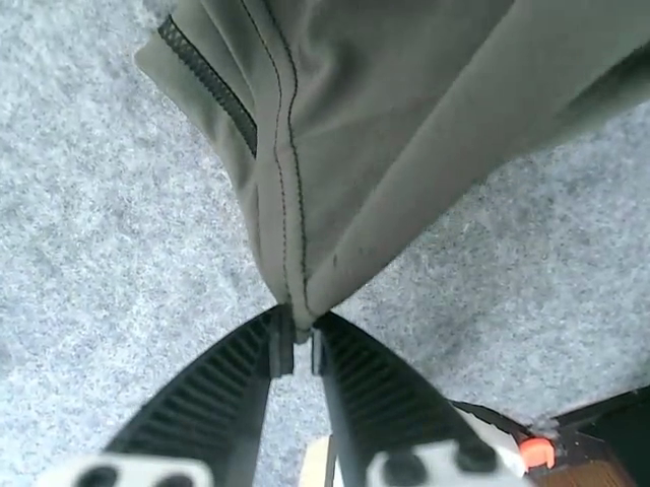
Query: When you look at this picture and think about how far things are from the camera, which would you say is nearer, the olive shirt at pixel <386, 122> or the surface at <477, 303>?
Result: the olive shirt at pixel <386, 122>
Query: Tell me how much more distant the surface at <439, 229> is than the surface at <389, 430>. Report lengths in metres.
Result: approx. 0.112 metres
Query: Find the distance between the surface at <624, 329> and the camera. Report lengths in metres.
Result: approx. 0.226 metres
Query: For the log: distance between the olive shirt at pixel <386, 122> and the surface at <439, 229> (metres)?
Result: approx. 0.055 metres
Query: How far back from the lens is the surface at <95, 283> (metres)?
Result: approx. 0.205 metres
